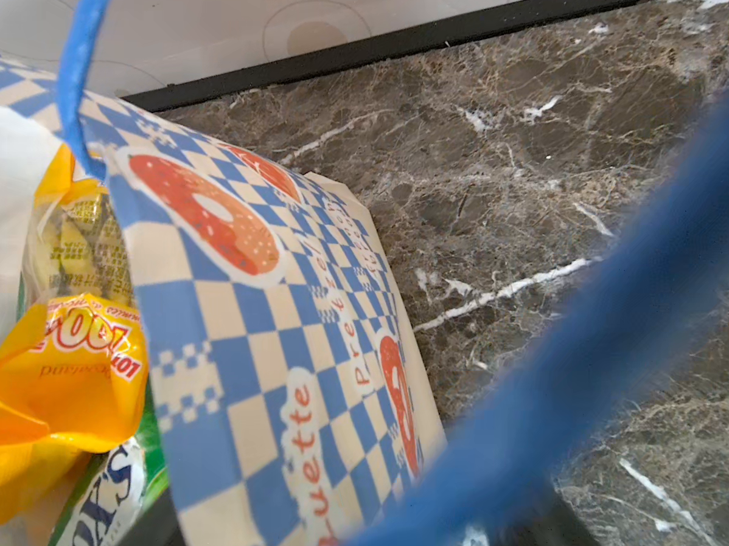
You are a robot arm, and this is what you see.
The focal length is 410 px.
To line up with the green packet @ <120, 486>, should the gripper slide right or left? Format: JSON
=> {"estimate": "left"}
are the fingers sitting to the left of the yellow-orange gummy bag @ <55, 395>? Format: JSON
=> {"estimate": false}
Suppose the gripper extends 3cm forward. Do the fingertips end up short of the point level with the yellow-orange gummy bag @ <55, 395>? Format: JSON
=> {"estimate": true}
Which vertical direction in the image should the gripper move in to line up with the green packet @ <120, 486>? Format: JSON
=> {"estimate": "down"}
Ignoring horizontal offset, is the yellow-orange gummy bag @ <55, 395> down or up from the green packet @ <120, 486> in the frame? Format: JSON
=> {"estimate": "up"}
